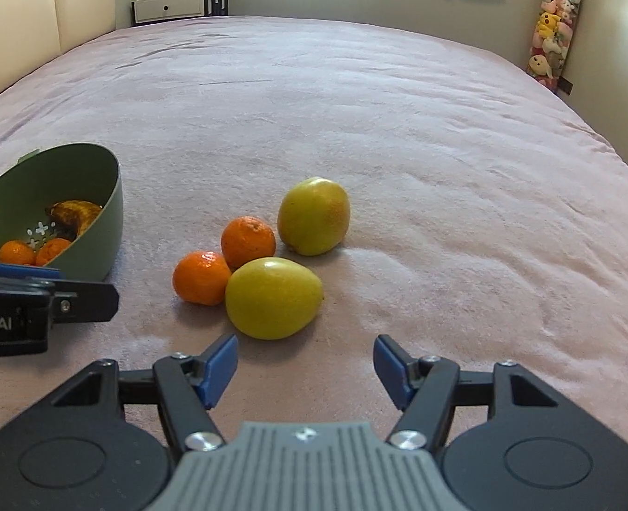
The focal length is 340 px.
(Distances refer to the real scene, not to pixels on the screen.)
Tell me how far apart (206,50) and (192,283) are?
2.836 ft

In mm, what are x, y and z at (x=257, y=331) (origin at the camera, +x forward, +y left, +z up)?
(237, 39, -53)

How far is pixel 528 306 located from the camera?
282 millimetres

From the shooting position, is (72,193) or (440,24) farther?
(440,24)

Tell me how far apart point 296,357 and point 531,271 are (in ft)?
0.84

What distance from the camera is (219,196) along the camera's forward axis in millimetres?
364

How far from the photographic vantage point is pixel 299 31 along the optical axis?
1.03 metres

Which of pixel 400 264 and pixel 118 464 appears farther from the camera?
pixel 400 264

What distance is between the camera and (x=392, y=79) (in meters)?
0.69

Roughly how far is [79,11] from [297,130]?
1463 mm

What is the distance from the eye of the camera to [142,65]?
0.76 meters

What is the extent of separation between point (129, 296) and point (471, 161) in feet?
1.51

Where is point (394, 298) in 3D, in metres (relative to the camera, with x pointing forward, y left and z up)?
(0.283, -0.067, -0.035)

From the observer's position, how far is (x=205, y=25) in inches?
44.76

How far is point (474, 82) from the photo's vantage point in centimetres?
78.4

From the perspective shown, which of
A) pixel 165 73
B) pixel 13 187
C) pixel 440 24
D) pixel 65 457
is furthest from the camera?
pixel 440 24

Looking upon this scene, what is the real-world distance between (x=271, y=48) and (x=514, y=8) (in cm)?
193.1

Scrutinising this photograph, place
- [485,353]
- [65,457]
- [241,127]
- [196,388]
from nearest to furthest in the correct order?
[65,457], [196,388], [485,353], [241,127]

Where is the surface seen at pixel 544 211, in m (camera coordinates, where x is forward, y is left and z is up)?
(0.388, -0.305, 0.058)

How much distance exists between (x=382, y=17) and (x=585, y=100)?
1379mm

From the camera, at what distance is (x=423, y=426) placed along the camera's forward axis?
0.207ft

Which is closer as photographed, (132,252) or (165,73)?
(132,252)

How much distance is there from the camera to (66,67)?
0.84 metres
